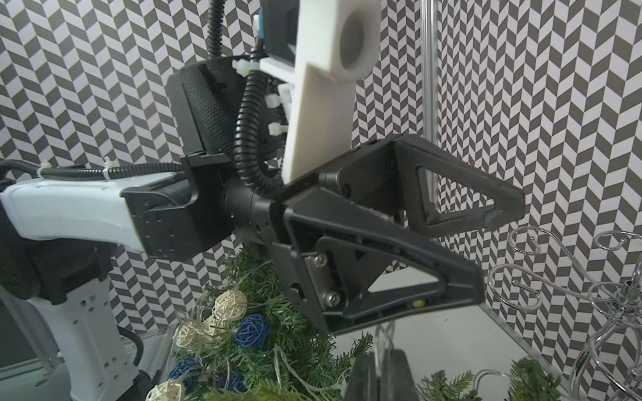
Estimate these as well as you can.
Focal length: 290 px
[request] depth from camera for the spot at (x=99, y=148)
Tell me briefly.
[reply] Somewhere near 66.9 cm.
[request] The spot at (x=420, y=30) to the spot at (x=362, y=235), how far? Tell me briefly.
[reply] Best guess: 77.9 cm.
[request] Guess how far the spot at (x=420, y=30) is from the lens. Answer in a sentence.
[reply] The camera is 72.6 cm from the spot at (x=420, y=30).
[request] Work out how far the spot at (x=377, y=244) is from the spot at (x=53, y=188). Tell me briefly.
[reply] Estimated: 31.7 cm.
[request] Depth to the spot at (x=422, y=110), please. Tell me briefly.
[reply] Approximately 80.0 cm.
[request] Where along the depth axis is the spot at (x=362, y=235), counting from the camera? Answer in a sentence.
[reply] Its depth is about 11.4 cm.
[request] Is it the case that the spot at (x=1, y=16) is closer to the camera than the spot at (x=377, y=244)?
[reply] No
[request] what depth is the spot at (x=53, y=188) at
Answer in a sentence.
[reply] Its depth is about 29.2 cm.
